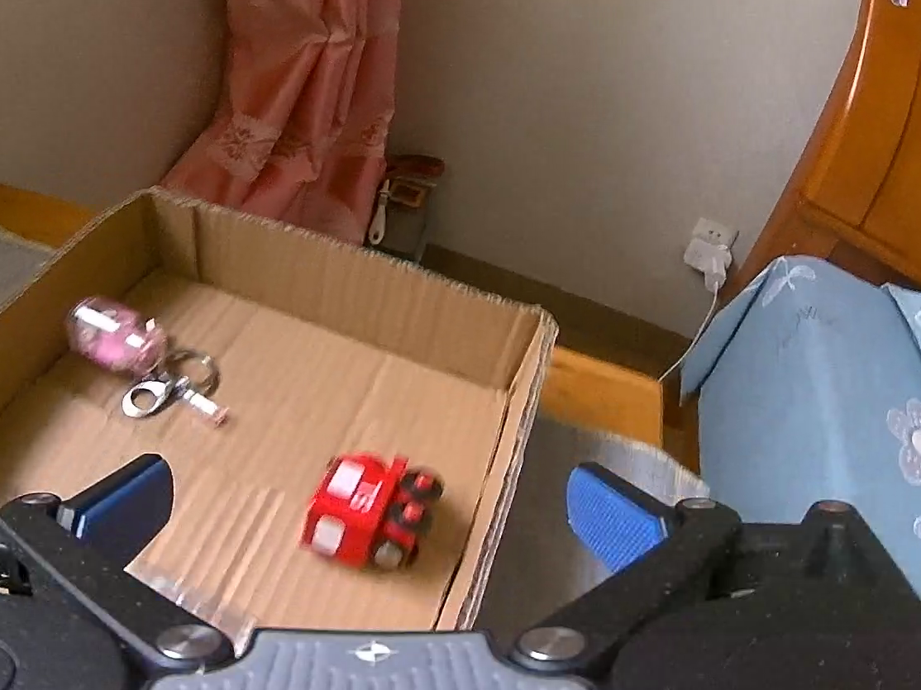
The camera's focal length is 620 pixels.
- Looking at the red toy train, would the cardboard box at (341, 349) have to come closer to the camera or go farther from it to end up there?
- Closer.
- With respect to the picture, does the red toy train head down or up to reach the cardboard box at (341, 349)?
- Up.
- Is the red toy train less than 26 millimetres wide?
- No.
